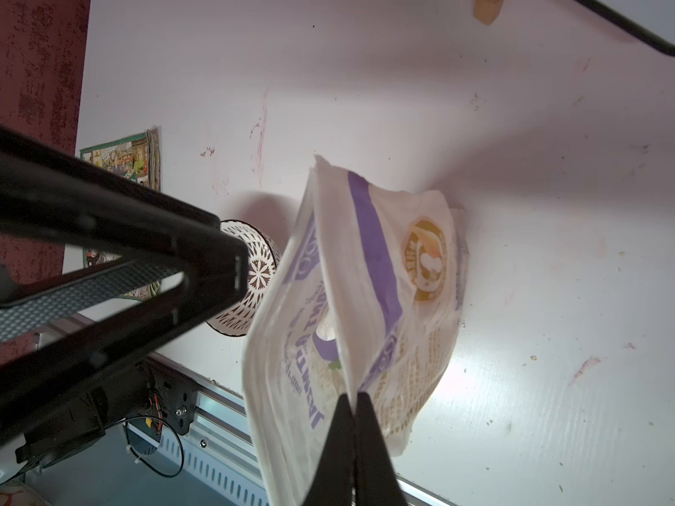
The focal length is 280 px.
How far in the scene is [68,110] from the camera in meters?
0.556

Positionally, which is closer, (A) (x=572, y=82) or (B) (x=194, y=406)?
(A) (x=572, y=82)

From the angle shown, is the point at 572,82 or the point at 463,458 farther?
the point at 463,458

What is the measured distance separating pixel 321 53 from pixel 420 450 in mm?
411

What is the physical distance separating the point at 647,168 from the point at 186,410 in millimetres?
545

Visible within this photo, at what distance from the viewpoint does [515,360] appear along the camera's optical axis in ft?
0.822

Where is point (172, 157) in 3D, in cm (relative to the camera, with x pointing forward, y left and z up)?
(41.5, 23.4, 12.8)

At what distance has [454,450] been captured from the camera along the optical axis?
27.3cm

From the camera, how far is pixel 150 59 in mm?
433

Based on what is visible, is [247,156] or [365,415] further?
[247,156]

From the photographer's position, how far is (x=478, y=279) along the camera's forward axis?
0.261 metres

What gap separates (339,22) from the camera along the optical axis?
1.020 feet

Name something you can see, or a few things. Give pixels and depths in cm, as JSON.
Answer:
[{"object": "desk", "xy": [468, 367], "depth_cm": 26.6}]

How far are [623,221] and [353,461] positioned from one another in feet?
0.921

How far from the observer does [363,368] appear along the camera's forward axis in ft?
0.317

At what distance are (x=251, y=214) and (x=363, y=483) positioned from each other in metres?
0.332

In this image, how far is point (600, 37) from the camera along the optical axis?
0.220 m

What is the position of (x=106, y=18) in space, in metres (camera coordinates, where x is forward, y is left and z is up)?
(0.473, 0.373, 0.355)
